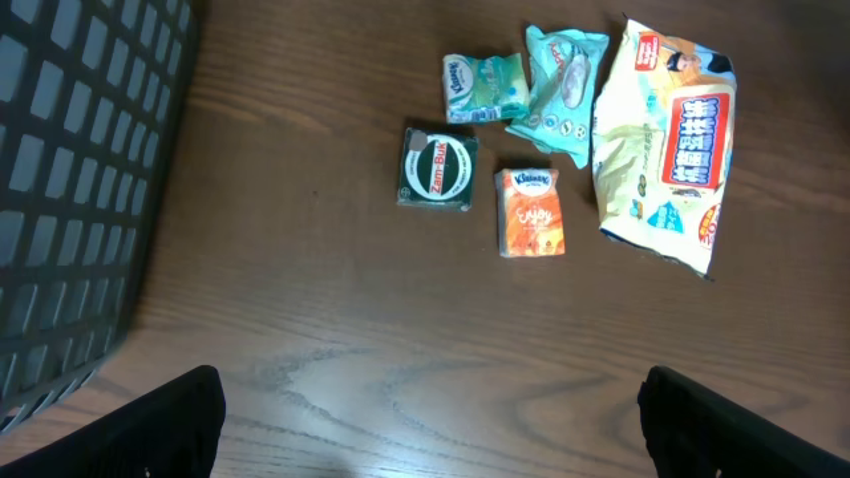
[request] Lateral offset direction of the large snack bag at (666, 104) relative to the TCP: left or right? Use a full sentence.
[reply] Compared with the jaws, the large snack bag at (666, 104) is off to the right.
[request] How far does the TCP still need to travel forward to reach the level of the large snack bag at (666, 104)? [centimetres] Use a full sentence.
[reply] Depth-wise, along the approach, the large snack bag at (666, 104) lies in front of the fingers by 32.1 centimetres.
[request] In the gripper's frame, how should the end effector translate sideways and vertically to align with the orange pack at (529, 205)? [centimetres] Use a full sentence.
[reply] Aligning the claw with the orange pack at (529, 205) in the gripper's own frame takes 8.3 centimetres to the right and 5.9 centimetres down.
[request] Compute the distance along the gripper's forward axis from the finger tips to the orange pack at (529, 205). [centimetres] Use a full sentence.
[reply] To be level with the orange pack at (529, 205), the gripper must still advance 26.2 centimetres.
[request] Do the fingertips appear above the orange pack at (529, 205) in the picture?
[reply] No.
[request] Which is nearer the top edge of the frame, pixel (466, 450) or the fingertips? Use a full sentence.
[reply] The fingertips are nearer the top of the frame than pixel (466, 450).
